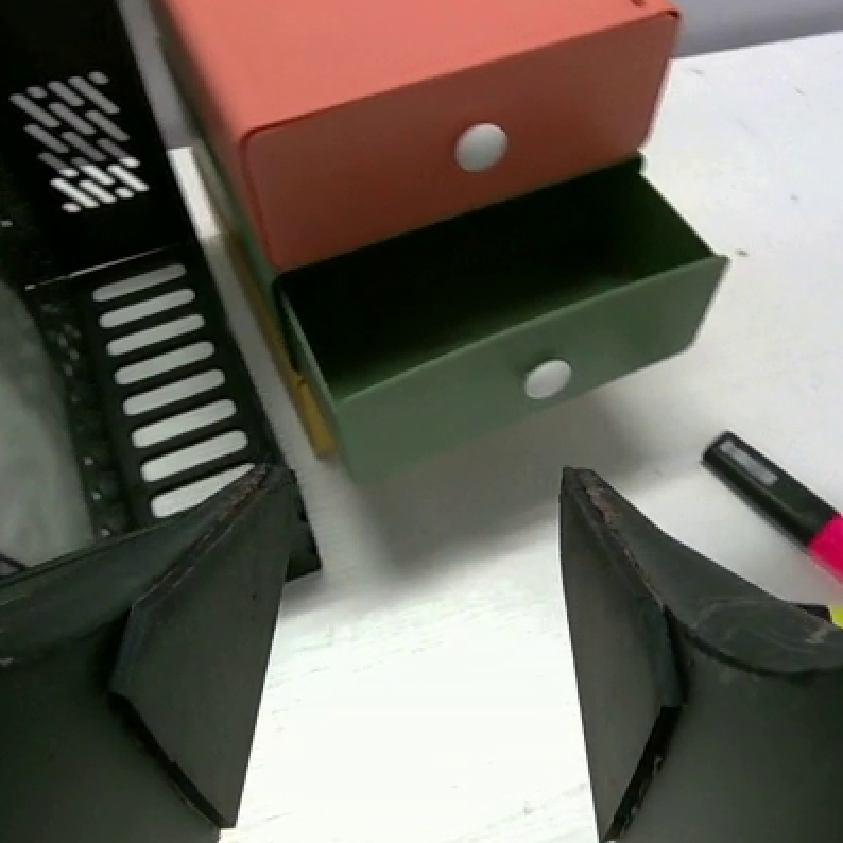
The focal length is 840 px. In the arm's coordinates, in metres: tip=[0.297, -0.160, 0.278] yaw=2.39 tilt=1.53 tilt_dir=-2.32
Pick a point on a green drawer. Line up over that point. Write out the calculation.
Green drawer: pixel (421, 332)
Spot straight below the gripper: (419, 802)
Error right in the image ~ -0.005 m
Error up in the image ~ 0.198 m
Image right, in the arm's axes = (cos(yaw), sin(yaw)) = (cos(2.39), sin(2.39)) = (-0.731, 0.683)
Image up, in the arm's axes = (-sin(yaw), cos(yaw)) = (-0.683, -0.731)
Move = error right * image right + error up * image up = -0.005 * (-0.731, 0.683) + 0.198 * (-0.683, -0.731) = (-0.132, -0.148) m
New position = tip + move = (0.297, -0.160) + (-0.132, -0.148) = (0.165, -0.308) m
Length of the move = sqrt((-0.132)**2 + (-0.148)**2) = 0.198 m
Lined up before the move (within 0.02 m)? 0.198 >= 0.02, so no
